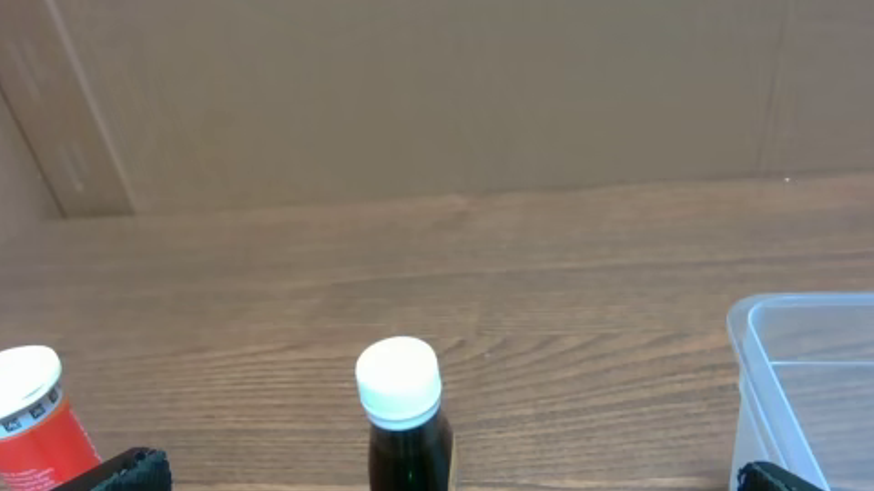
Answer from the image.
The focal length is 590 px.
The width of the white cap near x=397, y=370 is 3 centimeters.
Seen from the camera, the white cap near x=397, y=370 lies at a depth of 21 centimeters.
